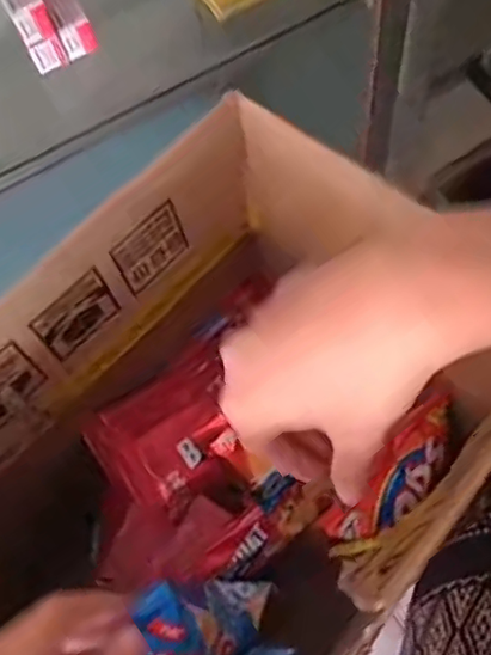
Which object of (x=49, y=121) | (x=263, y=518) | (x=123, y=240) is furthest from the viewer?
(x=49, y=121)

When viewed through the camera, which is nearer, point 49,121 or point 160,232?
point 160,232

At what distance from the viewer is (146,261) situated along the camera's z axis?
411 millimetres

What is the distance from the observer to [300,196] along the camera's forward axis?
39.3 cm

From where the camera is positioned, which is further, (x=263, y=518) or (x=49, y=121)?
(x=49, y=121)

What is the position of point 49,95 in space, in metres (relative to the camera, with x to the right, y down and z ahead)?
(-0.214, -0.255, 0.780)

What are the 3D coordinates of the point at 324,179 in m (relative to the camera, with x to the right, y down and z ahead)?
(0.043, -0.079, 0.369)

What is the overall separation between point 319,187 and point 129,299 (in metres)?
0.13

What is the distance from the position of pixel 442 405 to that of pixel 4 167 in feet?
1.82

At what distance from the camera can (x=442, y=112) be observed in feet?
3.08

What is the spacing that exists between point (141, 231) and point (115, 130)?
1.506ft

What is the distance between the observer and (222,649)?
430mm

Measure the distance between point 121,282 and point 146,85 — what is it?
0.47m

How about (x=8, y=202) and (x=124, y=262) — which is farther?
(x=8, y=202)

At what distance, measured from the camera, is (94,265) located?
38.4 centimetres

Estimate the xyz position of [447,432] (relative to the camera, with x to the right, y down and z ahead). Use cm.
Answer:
(14.5, 7.5, 48.4)

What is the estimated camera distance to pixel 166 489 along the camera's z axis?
1.458 feet

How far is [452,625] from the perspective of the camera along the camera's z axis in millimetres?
466

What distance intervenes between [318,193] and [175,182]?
8.2 cm

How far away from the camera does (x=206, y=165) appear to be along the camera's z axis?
40.3 centimetres

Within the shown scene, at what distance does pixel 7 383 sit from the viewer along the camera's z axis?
383mm

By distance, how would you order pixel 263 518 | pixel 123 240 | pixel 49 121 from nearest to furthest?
pixel 123 240
pixel 263 518
pixel 49 121

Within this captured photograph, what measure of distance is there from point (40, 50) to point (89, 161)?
228mm
